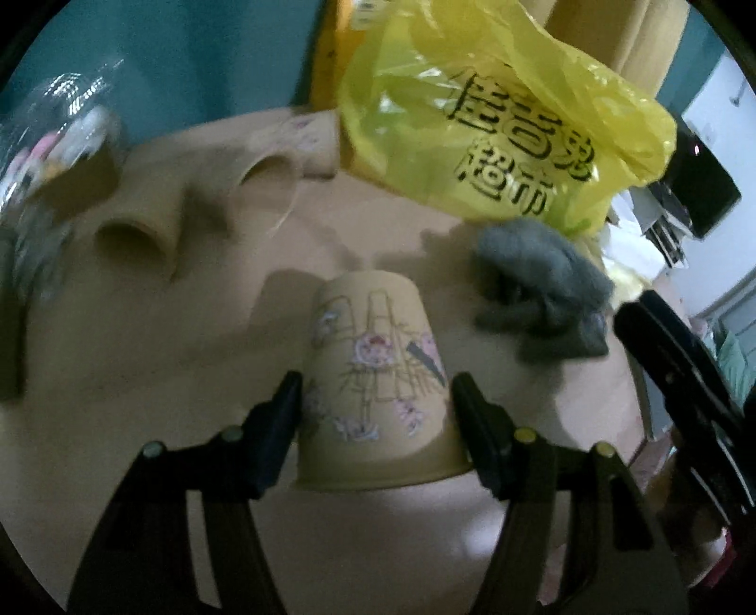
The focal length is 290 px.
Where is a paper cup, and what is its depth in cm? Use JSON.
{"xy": [379, 426], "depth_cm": 7.8}
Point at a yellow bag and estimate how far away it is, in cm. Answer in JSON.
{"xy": [471, 111], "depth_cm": 21.3}
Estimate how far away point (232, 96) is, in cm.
28.3
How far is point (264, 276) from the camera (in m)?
0.199
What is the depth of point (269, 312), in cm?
18.7
